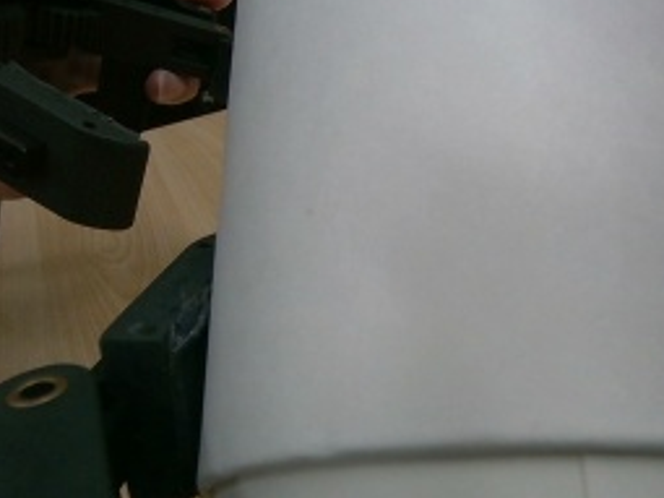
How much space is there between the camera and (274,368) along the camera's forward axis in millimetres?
59

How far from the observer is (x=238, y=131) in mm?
72

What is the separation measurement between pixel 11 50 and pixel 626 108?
6.74 inches

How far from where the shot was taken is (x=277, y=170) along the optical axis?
2.55 inches

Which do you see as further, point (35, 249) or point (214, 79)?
point (35, 249)

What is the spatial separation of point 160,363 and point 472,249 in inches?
1.49

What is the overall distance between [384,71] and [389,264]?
0.068 ft

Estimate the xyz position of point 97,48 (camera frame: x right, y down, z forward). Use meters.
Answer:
(-0.075, -0.065, 0.192)

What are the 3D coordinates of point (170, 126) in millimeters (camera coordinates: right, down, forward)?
(-128, -99, 474)

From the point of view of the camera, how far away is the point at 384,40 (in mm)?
60

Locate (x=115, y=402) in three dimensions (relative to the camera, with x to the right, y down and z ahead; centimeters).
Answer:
(-2.5, 1.8, 7.0)

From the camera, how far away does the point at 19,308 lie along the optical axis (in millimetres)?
297

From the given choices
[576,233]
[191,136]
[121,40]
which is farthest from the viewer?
[191,136]

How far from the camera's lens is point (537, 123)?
0.055 meters

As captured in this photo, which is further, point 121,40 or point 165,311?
point 121,40

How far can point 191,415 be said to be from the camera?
0.071 metres

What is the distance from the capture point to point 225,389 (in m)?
0.064

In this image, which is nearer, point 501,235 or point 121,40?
point 501,235

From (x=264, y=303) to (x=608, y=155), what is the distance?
3.9 centimetres

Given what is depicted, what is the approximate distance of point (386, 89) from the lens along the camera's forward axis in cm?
5.9

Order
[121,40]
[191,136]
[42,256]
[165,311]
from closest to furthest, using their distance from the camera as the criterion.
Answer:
[165,311] < [121,40] < [42,256] < [191,136]

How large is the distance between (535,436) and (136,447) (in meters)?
0.047
